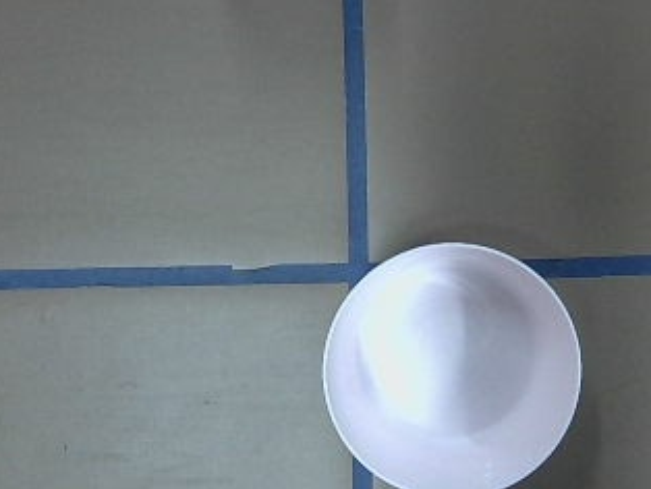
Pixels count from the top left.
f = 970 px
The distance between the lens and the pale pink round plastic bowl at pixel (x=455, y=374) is 0.486 meters.
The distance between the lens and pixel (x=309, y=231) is 0.489 meters.
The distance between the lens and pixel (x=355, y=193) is 0.485 meters.
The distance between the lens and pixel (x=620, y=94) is 0.464 meters.
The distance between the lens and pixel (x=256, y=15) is 0.479 meters.
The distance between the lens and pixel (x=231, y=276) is 0.496 meters.
